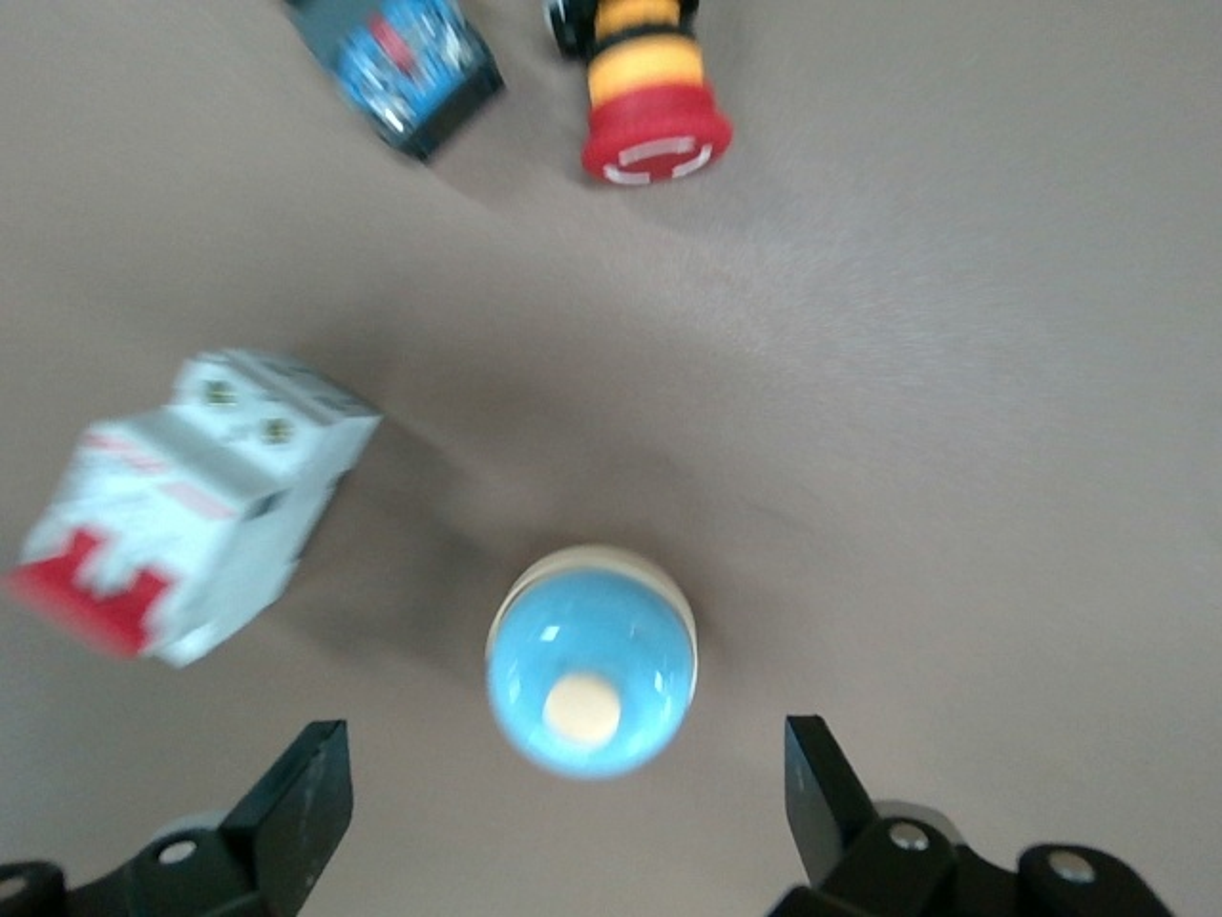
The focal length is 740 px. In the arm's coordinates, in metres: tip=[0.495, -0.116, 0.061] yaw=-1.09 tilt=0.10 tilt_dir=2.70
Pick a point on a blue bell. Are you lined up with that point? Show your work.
Blue bell: pixel (589, 661)
Spot straight below the gripper: (581, 672)
Error right in the image ≈ 0.002 m
Error up in the image ≈ 0.002 m
Image right, in the arm's axes = (cos(yaw), sin(yaw)) = (cos(-1.09), sin(-1.09)) = (0.462, -0.887)
Image up, in the arm's axes = (-sin(yaw), cos(yaw)) = (0.887, 0.462)
Move = error right × image right + error up × image up = 0.002 × (0.462, -0.887) + 0.002 × (0.887, 0.462) = (0.003, -0.001) m
Goal = tip + move = (0.495, -0.116) + (0.003, -0.001) = (0.498, -0.117) m
Length of the move = √(0.003² + (-0.001)²) = 0.003 m
Lined up (within 0.02 m)? 0.003 < 0.02, so yes
